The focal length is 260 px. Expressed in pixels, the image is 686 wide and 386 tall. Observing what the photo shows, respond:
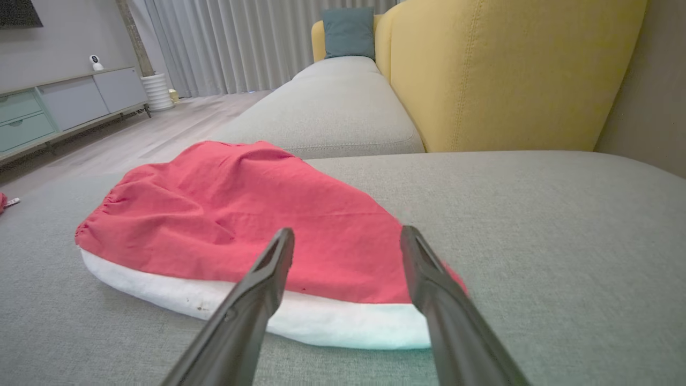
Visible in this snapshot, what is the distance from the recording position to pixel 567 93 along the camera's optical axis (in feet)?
1.446

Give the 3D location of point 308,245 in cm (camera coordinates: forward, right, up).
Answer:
(20.3, -2.7, -2.3)

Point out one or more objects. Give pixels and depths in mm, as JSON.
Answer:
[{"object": "yellow backrest", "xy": [509, 74], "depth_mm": 434}]

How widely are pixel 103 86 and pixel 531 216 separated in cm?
311.5

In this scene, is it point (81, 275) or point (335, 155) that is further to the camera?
point (335, 155)

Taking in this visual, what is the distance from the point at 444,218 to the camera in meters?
0.246

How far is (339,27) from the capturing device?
2.314 metres

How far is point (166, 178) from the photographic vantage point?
246mm

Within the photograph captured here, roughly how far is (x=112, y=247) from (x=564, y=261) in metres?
0.339

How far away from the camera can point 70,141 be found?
219.6 cm

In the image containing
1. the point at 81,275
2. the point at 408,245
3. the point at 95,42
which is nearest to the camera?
the point at 408,245

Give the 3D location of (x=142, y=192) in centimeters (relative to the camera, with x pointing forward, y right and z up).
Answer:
(22.1, -17.1, 1.9)

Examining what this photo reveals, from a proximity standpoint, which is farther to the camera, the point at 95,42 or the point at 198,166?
the point at 95,42

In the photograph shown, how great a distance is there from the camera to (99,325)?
18.3cm

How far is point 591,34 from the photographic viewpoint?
1.288 feet

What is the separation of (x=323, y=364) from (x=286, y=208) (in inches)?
4.61

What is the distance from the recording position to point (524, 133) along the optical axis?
0.483 meters

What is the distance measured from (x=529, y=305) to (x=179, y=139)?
2259mm
